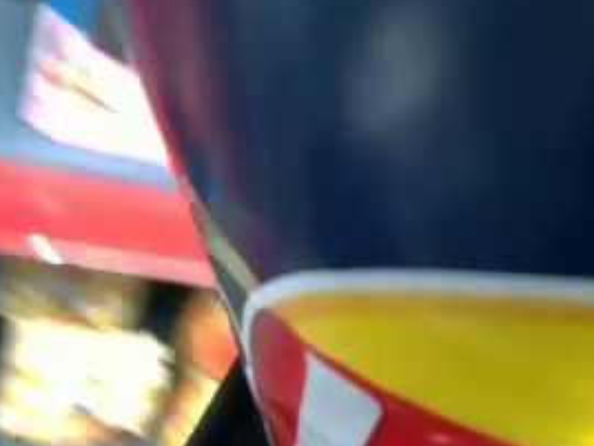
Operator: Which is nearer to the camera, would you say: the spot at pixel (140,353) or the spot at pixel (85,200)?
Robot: the spot at pixel (85,200)
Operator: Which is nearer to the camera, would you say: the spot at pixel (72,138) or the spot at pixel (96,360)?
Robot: the spot at pixel (72,138)
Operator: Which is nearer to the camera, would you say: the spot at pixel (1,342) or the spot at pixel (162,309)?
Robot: the spot at pixel (1,342)
